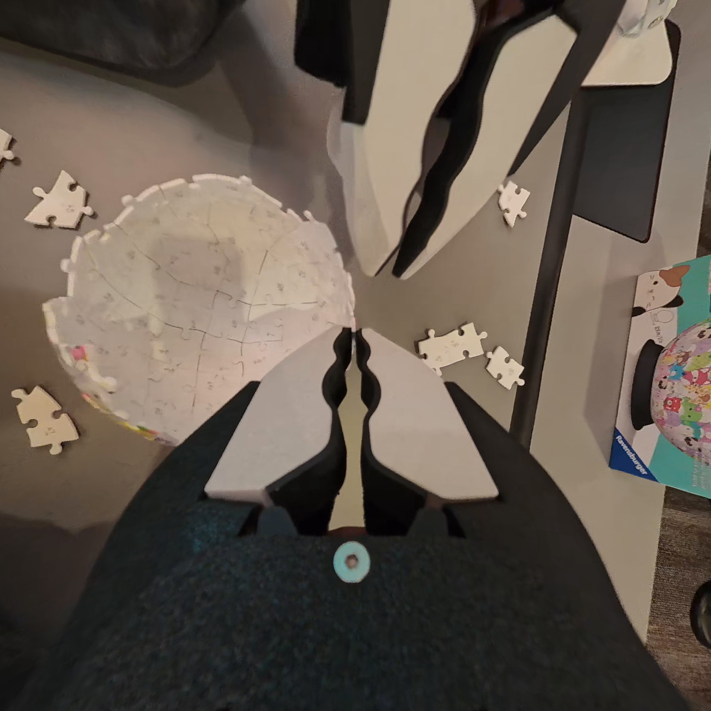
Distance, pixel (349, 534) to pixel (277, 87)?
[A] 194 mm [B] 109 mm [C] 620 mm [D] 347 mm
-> [D] 347 mm
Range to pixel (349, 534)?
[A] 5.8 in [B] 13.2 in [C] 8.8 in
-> [C] 8.8 in
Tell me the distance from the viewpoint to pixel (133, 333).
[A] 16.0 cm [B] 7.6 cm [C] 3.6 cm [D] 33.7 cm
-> [A] 16.0 cm
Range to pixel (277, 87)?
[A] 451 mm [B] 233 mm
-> [B] 233 mm
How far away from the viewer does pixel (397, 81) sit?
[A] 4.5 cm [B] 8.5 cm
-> [B] 8.5 cm
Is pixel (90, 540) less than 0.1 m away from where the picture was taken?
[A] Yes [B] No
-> [B] No
